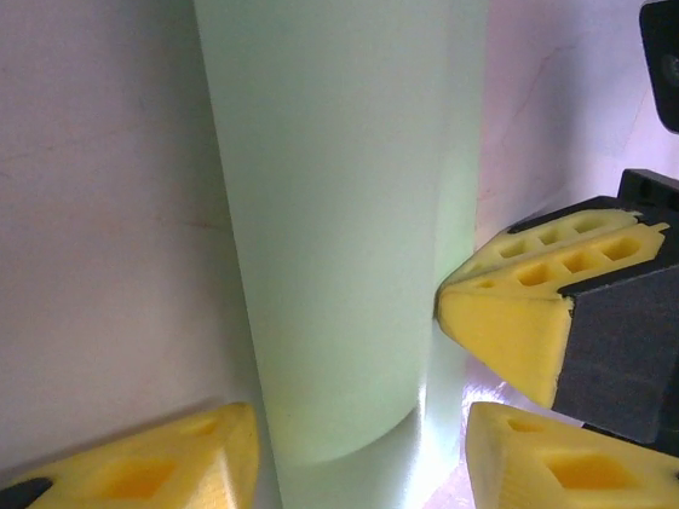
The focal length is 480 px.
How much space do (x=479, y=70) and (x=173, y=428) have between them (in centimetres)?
11.3

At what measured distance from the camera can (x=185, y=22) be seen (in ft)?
0.241

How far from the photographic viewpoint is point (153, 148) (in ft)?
0.251

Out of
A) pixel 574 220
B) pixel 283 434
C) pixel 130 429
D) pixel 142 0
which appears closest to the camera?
pixel 142 0

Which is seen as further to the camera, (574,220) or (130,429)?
(574,220)

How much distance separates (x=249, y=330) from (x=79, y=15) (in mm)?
64

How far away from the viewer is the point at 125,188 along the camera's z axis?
76 mm

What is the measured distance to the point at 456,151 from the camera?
13.1cm

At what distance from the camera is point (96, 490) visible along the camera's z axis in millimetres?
66

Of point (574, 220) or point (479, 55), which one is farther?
point (574, 220)

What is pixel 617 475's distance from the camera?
0.066 m

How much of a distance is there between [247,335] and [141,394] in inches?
0.92

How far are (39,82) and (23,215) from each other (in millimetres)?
18

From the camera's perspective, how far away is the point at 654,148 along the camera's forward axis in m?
0.255

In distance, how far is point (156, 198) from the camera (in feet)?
0.261

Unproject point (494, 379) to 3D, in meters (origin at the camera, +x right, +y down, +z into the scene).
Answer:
(0.066, 0.053, 0.202)

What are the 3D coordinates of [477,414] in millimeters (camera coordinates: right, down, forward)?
(25, 29, 86)

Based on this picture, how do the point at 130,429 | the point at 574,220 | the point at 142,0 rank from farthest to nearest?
the point at 574,220
the point at 130,429
the point at 142,0

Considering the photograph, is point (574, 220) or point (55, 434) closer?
point (55, 434)

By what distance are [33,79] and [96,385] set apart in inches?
1.97

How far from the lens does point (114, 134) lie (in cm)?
7.2

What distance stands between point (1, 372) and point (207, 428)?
0.032 metres

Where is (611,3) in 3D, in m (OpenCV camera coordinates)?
(0.099, -0.091, 0.167)
